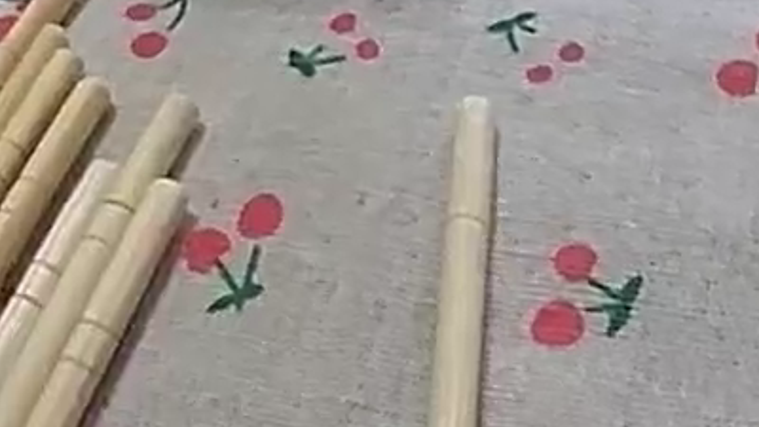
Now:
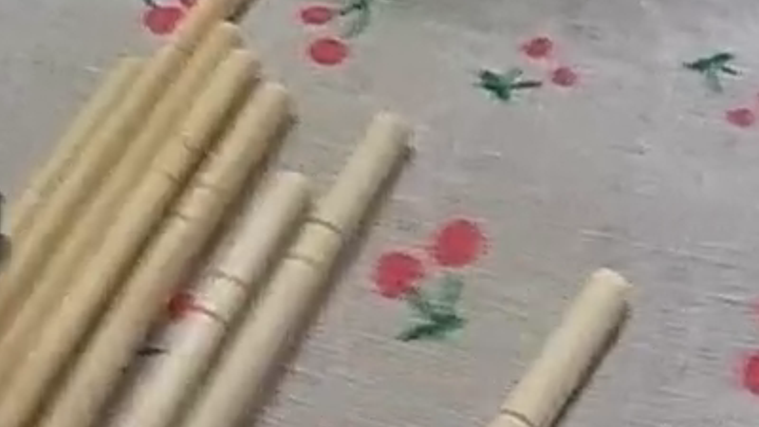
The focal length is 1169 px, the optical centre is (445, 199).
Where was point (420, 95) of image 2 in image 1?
[227, 79]
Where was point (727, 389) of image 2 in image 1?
[515, 341]
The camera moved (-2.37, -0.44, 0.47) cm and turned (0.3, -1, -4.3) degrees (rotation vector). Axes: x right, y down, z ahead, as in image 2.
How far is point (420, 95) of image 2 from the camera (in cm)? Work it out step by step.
Match in image 1: (227, 79)
Lens distortion: small
Without the rotation = (227, 79) rotated by (-0.3, 1, 4.3) degrees = (257, 70)
Disparity in x = 257 − 420 = -163 px
Pixels from centre = 257 − 445 = -188 px
Depth = (focal length × move right − pixels from centre × move ahead) / disparity = (1169 × (-2.37) − (-188) × 0.47) / (-163) = (-2770.53 − (-88.36)) / (-163) = -2682.17 / (-163) = 16.5 cm
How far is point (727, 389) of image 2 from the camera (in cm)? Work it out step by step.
Match in image 1: (515, 341)
Lens distortion: too large to triangulate
Estimated depth ≈ 13.6 cm
